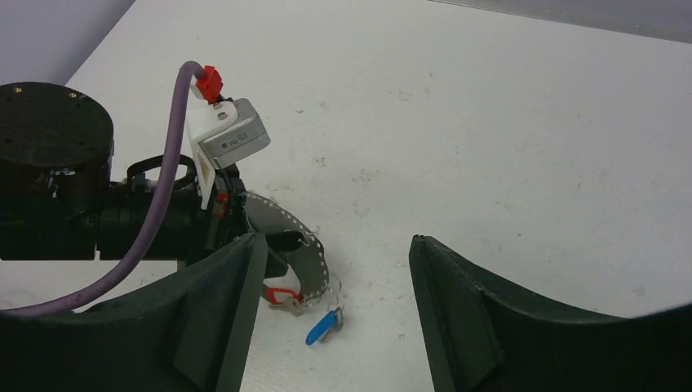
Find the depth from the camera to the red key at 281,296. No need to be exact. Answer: 16 in
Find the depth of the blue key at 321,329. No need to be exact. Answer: 15 in
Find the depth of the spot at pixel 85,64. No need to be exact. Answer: 26 in
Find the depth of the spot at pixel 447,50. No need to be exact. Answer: 22 in
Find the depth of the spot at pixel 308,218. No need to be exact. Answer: 18 in
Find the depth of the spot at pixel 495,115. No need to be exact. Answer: 19 in
